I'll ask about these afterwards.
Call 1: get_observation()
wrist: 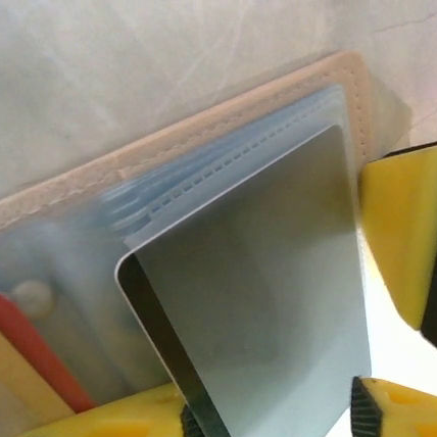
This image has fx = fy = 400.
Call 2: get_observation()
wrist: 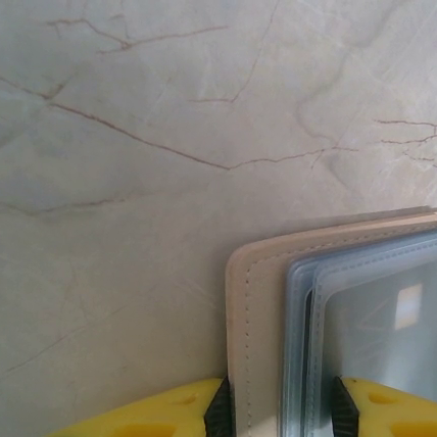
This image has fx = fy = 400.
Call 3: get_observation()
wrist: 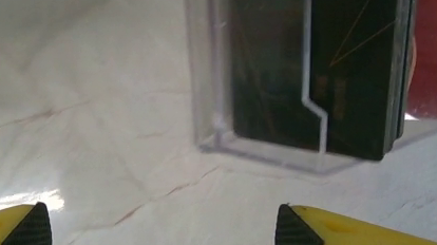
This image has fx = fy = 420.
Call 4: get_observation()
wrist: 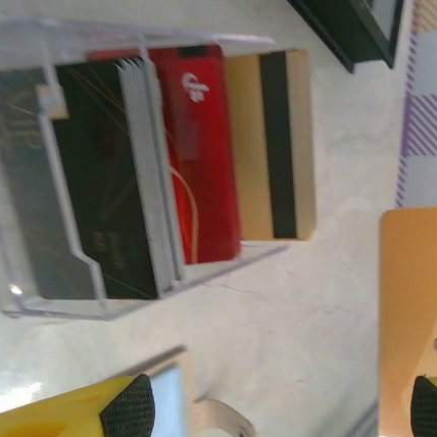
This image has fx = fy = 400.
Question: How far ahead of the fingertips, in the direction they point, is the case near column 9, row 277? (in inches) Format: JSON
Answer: {"result_in": 2.9}

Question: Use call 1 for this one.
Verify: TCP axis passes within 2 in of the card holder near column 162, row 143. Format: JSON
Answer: {"result": false}

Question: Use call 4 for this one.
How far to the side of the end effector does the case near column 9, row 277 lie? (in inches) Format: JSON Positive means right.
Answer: {"right_in": -4.4}

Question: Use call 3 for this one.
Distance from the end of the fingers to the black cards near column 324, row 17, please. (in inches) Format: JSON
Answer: {"result_in": 3.3}

